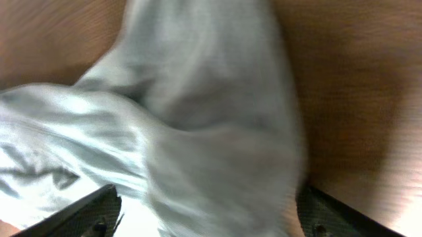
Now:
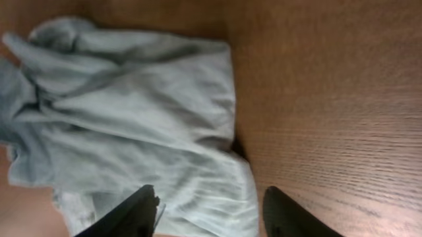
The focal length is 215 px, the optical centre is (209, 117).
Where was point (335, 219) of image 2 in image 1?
out of view
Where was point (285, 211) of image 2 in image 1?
on the gripper
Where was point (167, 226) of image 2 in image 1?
out of view
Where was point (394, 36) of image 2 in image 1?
out of view
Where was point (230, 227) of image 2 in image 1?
out of view
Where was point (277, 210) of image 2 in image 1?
on the gripper
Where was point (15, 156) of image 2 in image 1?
out of view
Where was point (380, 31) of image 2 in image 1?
out of view
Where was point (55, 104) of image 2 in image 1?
out of view
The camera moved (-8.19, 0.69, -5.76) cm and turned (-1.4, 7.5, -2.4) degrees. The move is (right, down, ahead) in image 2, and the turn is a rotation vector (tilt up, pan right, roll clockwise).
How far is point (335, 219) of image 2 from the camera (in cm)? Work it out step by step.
Same point in image 1: out of view, so can't triangulate
Estimated depth: about 17.9 cm
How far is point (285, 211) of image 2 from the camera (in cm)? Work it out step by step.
Same point in image 1: it moves with the camera, so can't triangulate
Estimated depth: about 7.0 cm
